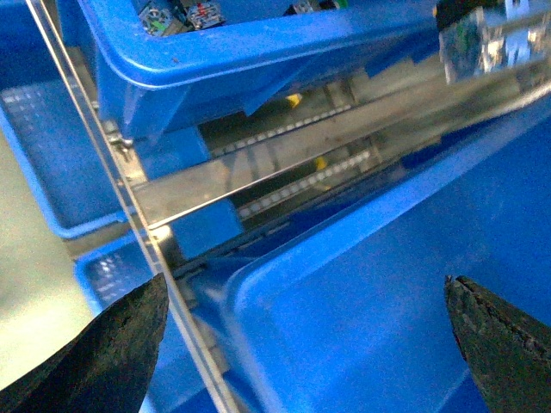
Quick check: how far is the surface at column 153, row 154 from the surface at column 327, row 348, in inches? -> 10.1 in or so.
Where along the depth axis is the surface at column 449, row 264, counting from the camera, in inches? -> Looks like 18.6 in.
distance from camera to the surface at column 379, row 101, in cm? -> It's roughly 42.9 cm from the lens.
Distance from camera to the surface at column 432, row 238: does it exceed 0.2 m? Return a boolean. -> true
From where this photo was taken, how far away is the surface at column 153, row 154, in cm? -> It's about 28.2 cm away.
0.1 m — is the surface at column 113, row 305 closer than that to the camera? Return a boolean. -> true
